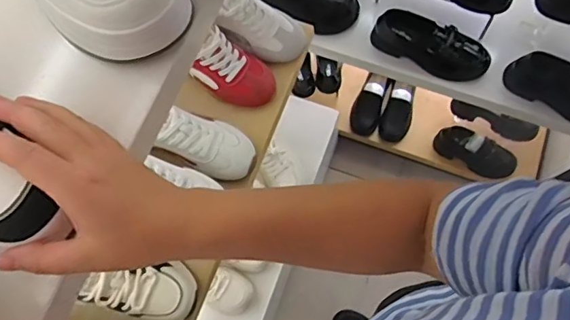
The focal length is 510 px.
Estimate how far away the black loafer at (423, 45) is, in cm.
97.0
